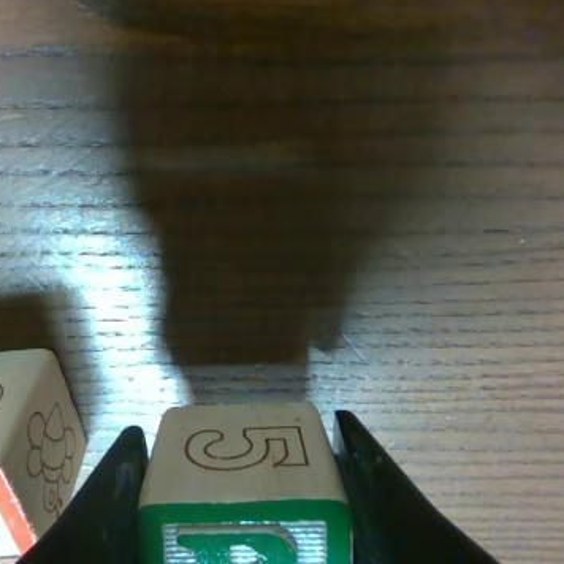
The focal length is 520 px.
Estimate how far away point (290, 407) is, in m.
0.10
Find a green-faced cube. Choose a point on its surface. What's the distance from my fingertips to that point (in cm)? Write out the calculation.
Where the fingertips would meet: at (223, 465), depth ≈ 9.5 cm
Green-faced cube: at (238, 485), depth ≈ 7.6 cm
Forward = object depth − fingertip depth = 7.6 − 9.5 = -1.9 cm
Right of the fingertips ≈ 0.2 cm
Down from the fingertips ≈ -0.4 cm
Total distance = √(forward² + right² + down²) = √((-1.9)² + 0.2² + (-0.4)²) = 2.0 cm
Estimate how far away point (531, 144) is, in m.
0.09
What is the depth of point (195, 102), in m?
0.08
